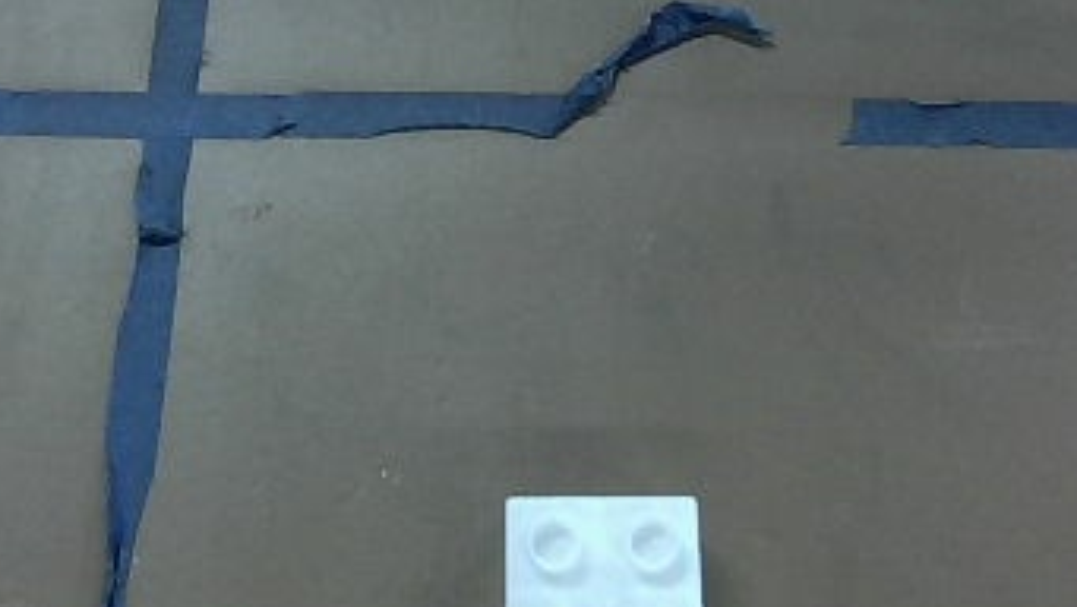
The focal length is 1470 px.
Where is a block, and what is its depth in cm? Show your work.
Position in the image: (601, 570)
Edges: (506, 602), (699, 602)
Size in the image = 699 − 506 = 193 px
Real size ≈ 3.1 cm
Depth = focal length × real size ÷ size in the image = 1470 × 3.1 ÷ 193 = 23.6 cm
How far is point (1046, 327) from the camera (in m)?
0.272
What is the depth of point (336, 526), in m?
0.260
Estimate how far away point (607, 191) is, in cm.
28.4
